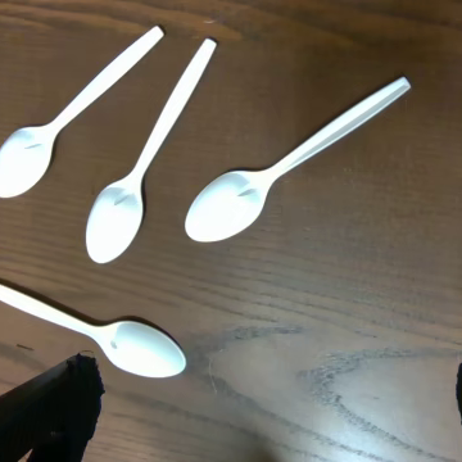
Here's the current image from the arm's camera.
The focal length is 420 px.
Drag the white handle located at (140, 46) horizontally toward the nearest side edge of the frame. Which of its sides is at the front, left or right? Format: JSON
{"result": "left"}
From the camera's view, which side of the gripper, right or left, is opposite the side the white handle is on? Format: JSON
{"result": "right"}
